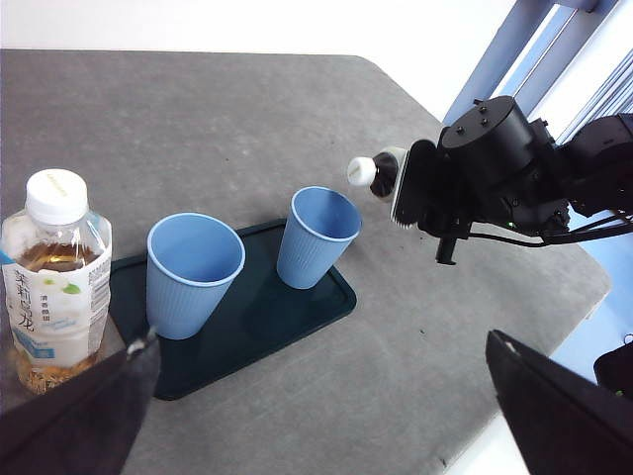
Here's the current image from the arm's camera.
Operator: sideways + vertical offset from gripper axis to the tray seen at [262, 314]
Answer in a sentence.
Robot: Shift 69 millimeters left and 183 millimeters down.
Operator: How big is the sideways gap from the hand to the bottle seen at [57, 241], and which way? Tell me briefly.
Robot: Should be 157 millimeters left.
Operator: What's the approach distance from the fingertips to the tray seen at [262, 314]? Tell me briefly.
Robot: Approximately 333 millimeters.
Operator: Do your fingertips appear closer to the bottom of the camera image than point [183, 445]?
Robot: No.
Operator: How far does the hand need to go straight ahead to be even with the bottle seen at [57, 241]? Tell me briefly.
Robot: 142 millimeters along the approach axis.
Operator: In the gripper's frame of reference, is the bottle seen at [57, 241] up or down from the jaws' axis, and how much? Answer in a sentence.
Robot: It's 24 millimeters down in the gripper's frame.
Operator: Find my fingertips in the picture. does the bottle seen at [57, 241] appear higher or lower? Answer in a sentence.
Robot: In the picture, the bottle seen at [57, 241] appears higher than the fingertips.
